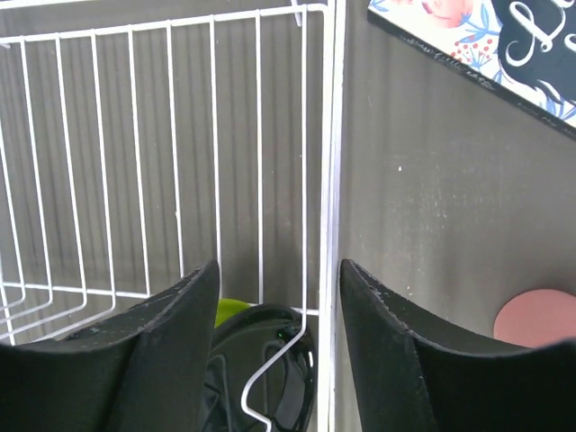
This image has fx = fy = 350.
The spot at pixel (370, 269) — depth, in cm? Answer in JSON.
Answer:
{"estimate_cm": 25.1}
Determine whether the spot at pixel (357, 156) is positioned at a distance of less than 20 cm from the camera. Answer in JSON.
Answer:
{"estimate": false}
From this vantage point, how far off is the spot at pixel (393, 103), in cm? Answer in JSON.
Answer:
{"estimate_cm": 22.7}
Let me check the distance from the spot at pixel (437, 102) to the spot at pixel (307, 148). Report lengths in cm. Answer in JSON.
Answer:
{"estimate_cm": 8.8}
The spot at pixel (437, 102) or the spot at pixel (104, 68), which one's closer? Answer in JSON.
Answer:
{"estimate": "spot at pixel (437, 102)"}
